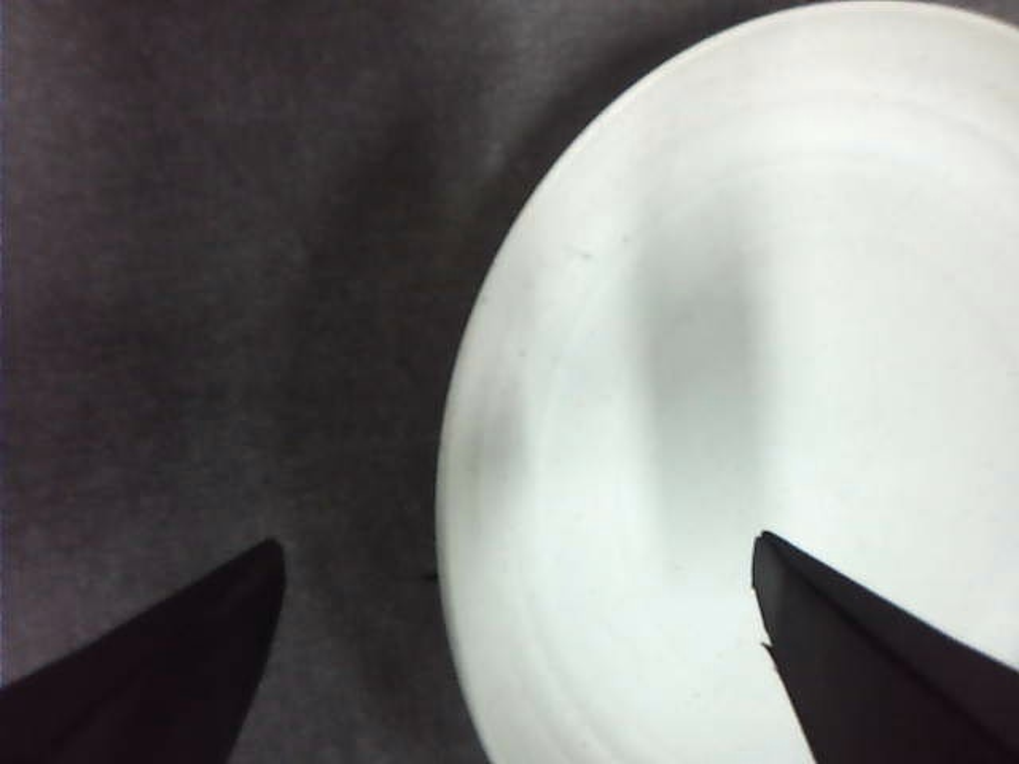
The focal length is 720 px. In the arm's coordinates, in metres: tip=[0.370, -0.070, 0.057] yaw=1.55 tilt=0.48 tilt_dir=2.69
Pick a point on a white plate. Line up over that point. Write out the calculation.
White plate: pixel (744, 322)
Spot straight below the gripper: (508, 542)
Error right in the image ≈ 0.057 m
Error up in the image ≈ 0.046 m
Image right, in the arm's axes = (cos(yaw), sin(yaw)) = (cos(1.55), sin(1.55)) = (0.021, 1.000)
Image up, in the arm's axes = (-sin(yaw), cos(yaw)) = (-1.000, 0.021)
Move = error right · image right + error up · image up = 0.057 · (0.021, 1.000) + 0.046 · (-1.000, 0.021) = (-0.045, 0.058) m
Goal = tip + move = (0.370, -0.070) + (-0.045, 0.058) = (0.325, -0.012) m
Distance to move = √((-0.045)² + 0.058²) = 0.073 m
Lined up already (within 0.02 m)? 0.073 ≥ 0.02, so no
